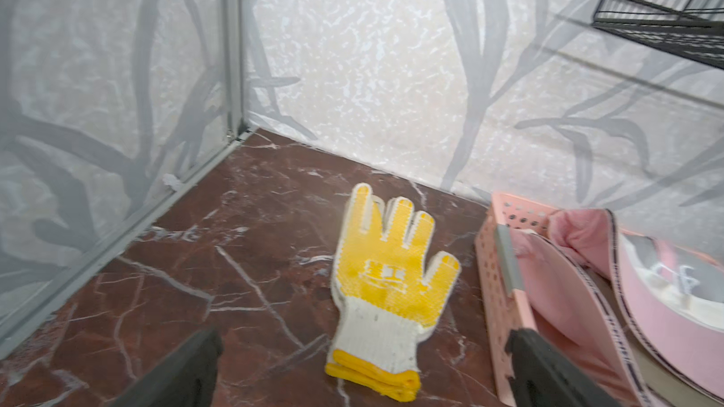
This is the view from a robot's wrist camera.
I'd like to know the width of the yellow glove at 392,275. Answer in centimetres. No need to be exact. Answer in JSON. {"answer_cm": 12}
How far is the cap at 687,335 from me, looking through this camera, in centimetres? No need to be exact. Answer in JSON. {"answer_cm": 27}
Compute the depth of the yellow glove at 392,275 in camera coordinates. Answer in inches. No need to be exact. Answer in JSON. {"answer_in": 13}
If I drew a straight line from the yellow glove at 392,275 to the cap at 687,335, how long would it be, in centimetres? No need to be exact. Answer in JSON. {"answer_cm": 26}
